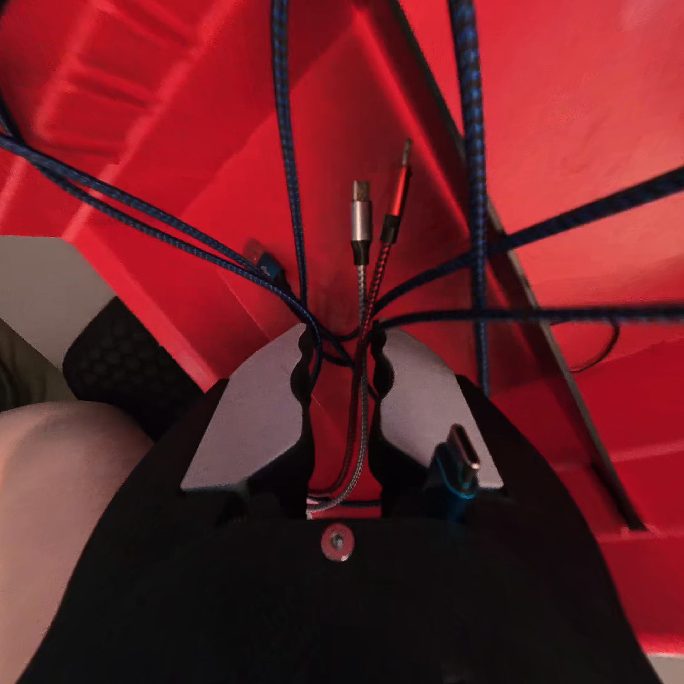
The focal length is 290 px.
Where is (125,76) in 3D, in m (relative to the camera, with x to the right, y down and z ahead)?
(-0.063, -0.077, 0.083)

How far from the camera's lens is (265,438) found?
7.4cm

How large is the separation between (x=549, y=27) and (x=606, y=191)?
0.06m

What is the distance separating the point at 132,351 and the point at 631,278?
0.29 m

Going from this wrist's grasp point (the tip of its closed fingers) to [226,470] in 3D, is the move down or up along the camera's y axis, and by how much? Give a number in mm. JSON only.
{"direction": "down", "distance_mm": 36}

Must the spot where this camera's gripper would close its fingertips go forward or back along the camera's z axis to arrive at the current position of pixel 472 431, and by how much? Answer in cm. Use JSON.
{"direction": "back", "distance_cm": 7.0}

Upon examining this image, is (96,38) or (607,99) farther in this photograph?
(607,99)

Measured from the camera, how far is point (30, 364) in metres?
0.33

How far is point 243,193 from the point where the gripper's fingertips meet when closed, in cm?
8.8

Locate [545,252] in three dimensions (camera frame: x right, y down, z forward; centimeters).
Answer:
(9.1, -4.0, 12.9)

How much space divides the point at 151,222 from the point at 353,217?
11.1cm

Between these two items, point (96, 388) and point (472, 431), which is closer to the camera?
point (472, 431)

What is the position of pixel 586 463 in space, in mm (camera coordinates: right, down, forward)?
(95, 47, 112)

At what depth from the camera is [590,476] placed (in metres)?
0.11

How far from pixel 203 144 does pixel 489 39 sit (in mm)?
119

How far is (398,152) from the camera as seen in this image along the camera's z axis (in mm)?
127

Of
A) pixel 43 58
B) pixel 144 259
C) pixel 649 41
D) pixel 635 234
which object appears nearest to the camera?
pixel 43 58

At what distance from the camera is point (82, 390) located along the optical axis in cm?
23.8

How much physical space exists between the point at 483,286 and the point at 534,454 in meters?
0.04

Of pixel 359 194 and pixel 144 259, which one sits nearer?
pixel 359 194

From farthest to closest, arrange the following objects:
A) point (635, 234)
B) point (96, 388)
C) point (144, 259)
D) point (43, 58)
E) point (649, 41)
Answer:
point (96, 388), point (144, 259), point (635, 234), point (649, 41), point (43, 58)

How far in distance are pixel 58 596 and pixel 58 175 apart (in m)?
0.21

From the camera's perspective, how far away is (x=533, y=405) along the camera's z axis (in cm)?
14.5

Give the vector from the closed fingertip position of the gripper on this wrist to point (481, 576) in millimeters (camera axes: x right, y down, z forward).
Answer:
(24, 44, -99)

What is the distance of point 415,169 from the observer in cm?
12.8

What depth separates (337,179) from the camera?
0.14 meters

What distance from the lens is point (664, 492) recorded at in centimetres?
9.4
